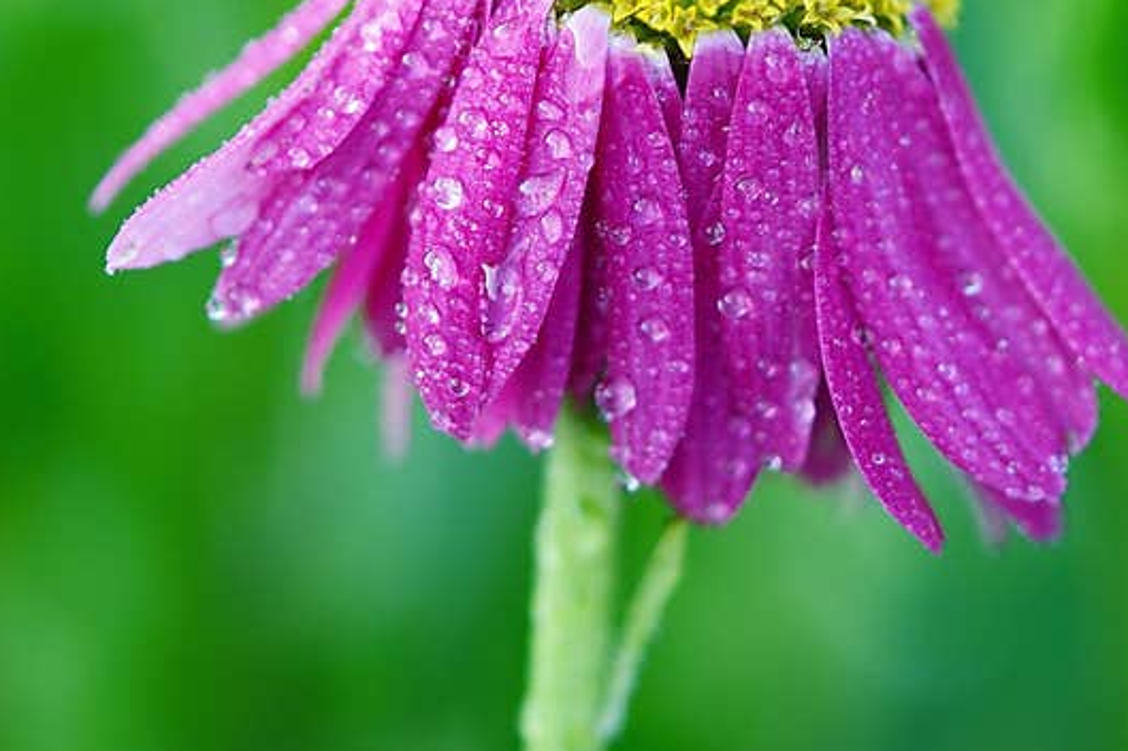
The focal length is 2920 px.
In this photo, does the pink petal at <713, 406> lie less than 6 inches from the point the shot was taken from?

yes

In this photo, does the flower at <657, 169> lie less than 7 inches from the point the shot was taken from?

yes

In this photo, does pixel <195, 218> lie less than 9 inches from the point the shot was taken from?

yes

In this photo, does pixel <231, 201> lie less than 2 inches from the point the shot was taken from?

no

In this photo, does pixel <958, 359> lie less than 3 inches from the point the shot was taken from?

no

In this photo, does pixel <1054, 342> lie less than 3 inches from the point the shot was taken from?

no

